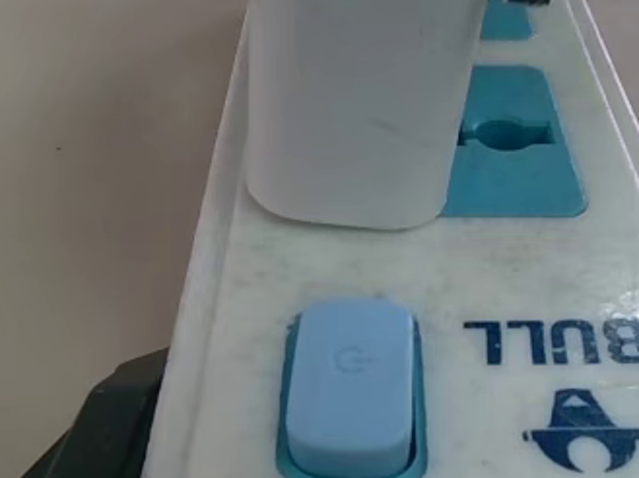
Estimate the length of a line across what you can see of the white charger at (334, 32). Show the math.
Real span ≈ 2.3 cm
Edges: (247, 31), (478, 34)
Apparent span = √((478 − 247)² + (34 − 31)²) = 231 px
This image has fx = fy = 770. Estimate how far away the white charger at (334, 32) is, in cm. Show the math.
Distance from the camera = focal length × real span / apparent span = 770 × 2.3 / 231 = 7.7 cm
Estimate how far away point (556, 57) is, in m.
0.11
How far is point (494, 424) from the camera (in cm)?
7.1
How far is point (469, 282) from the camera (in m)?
0.08
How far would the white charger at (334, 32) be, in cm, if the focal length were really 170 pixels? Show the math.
Distance from the camera = focal length × real span / apparent span = 170 × 2.3 / 231 = 1.7 cm
